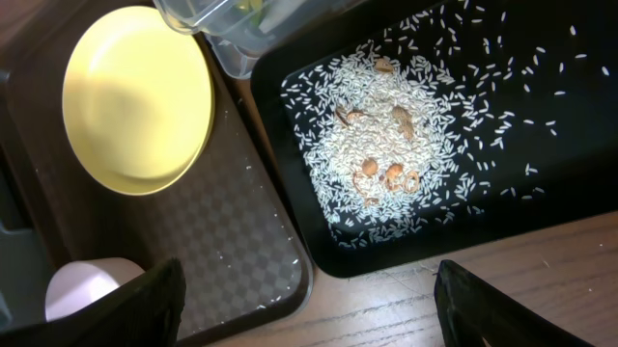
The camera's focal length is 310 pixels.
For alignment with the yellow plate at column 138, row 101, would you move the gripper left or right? left
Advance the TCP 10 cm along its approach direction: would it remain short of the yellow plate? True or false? true
